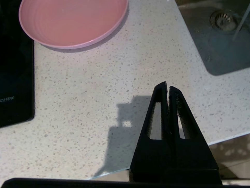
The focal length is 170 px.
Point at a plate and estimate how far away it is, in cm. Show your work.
Location: (72, 21)
Edges: (20, 24), (119, 24)
Size in pixels = 119 − 20 = 99 px
True size ≈ 18.0 cm
Distance = focal length × true size ÷ size in pixels = 170 × 18.0 ÷ 99 = 30.9 cm
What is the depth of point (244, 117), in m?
0.26
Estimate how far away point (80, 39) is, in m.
0.31
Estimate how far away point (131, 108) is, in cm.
26.6
